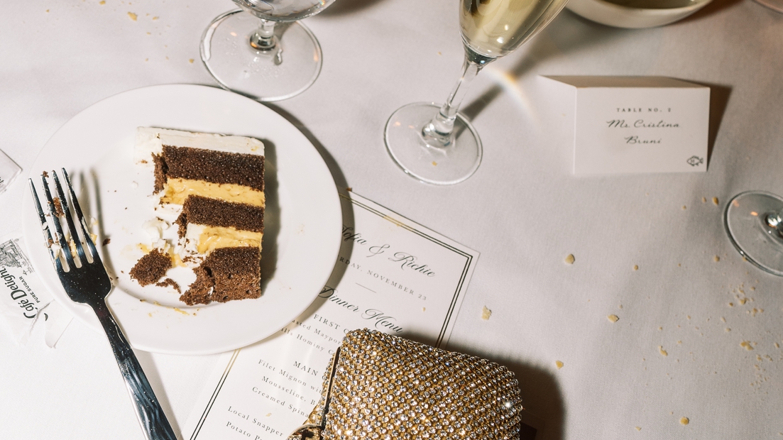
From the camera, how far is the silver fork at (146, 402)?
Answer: Approximately 433 mm.
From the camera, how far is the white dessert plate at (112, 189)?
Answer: Approximately 481 mm.
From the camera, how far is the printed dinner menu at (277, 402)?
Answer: Approximately 458 mm.
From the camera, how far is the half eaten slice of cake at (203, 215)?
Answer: Approximately 466 mm.
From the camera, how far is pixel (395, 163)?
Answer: Approximately 542 mm.
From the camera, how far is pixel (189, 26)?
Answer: Approximately 573 mm.
